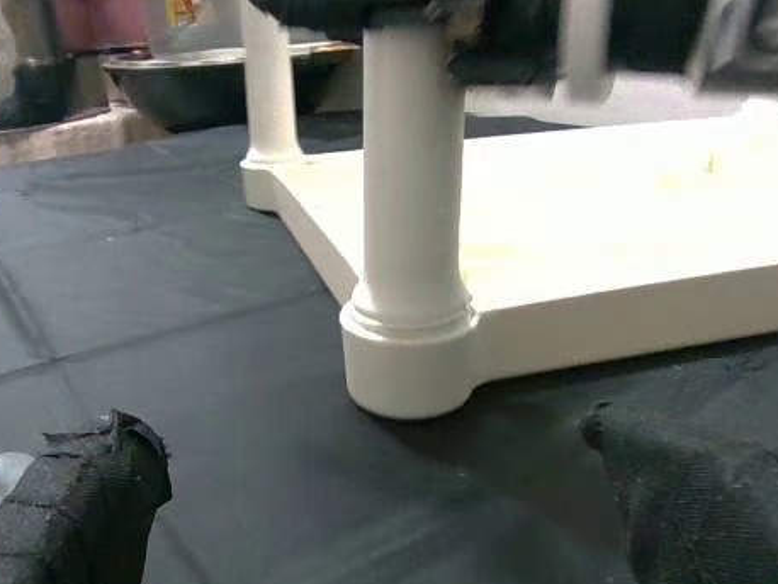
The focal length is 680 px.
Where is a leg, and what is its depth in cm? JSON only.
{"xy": [408, 320], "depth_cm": 26.2}
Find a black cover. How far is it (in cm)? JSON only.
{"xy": [753, 574], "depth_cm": 6.7}
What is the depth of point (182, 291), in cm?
41.1
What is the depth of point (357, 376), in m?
0.279
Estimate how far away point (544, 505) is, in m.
0.225
